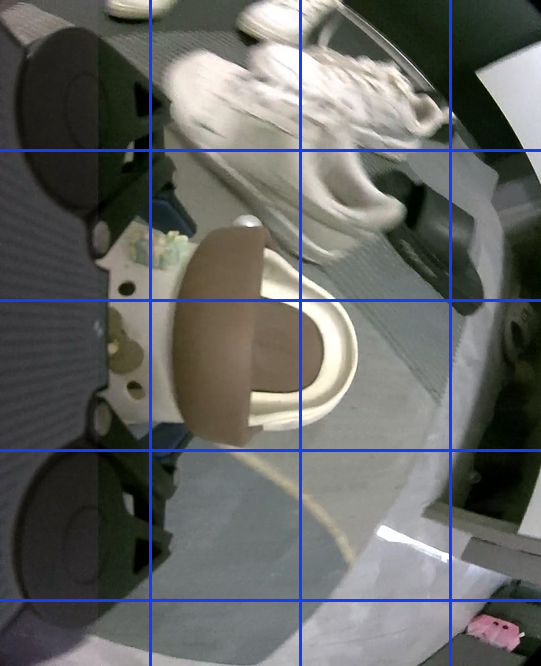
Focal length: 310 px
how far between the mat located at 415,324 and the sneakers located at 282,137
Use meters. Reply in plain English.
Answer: That's roughly 0.259 m.
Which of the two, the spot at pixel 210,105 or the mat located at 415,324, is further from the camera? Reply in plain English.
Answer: The mat located at 415,324 is more distant.
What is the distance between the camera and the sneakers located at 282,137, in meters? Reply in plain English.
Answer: It's about 0.200 m away.
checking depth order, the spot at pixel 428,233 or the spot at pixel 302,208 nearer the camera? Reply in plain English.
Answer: That's the spot at pixel 302,208.
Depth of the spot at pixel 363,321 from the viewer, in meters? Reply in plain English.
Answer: Depth: 0.301 m.
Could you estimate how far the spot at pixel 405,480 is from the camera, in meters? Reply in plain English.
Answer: About 0.320 m from the camera.
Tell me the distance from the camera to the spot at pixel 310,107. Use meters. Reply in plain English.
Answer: The spot at pixel 310,107 sits about 0.181 m away.
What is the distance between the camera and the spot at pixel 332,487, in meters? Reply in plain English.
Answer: Looks like 0.271 m.
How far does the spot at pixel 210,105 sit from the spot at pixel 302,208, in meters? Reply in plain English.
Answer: Approximately 0.125 m.
